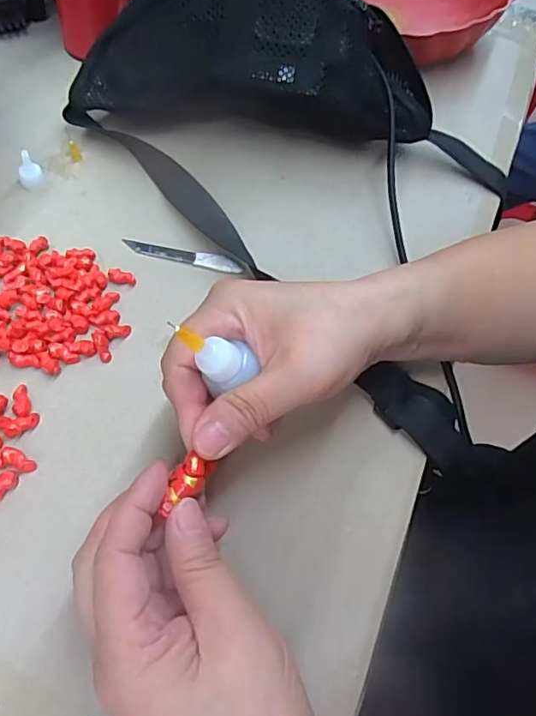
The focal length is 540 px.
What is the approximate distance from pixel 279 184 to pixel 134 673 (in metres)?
0.325

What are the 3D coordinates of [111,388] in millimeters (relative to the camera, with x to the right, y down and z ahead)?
(-90, 16, 300)

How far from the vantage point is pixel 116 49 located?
14.18 inches

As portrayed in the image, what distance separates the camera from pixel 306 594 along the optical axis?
0.268m

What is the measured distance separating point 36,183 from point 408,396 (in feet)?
0.959

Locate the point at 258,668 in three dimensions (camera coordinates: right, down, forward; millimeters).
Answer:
(-5, 104, 193)

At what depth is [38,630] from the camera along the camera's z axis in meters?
0.234

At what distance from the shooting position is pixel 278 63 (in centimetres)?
35.9

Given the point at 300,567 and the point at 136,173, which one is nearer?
the point at 300,567

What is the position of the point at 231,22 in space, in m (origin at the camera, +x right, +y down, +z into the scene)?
(-0.026, -0.230, 0.350)

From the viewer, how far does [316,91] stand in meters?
0.369

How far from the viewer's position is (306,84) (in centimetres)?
36.6

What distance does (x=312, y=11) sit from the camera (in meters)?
0.349

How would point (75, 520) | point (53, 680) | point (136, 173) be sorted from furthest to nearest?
point (136, 173) → point (75, 520) → point (53, 680)

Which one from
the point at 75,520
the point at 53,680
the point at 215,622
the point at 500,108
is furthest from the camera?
the point at 500,108

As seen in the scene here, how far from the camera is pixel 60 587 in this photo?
244mm

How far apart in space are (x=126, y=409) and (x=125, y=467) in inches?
1.33

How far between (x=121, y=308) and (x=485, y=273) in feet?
0.689

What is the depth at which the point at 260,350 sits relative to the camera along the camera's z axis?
23.4cm

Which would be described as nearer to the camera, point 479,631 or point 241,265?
point 479,631

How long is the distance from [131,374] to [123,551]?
12.6 cm

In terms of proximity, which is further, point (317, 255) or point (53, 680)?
point (317, 255)

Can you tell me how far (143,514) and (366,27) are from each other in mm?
353
